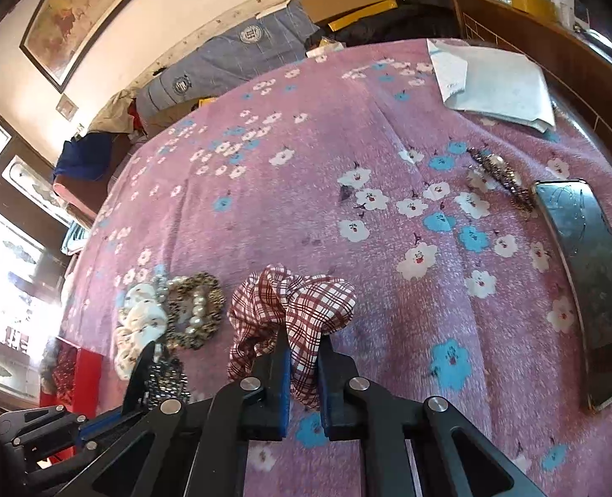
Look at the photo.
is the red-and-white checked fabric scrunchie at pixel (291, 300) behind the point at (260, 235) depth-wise no
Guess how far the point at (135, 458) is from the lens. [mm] roughly 40 mm
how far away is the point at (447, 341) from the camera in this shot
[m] roughly 0.119 m
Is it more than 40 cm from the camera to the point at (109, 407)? no
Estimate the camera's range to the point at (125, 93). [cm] roughly 139.7 cm
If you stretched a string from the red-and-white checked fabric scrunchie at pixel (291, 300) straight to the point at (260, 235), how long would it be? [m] roughly 0.105 m
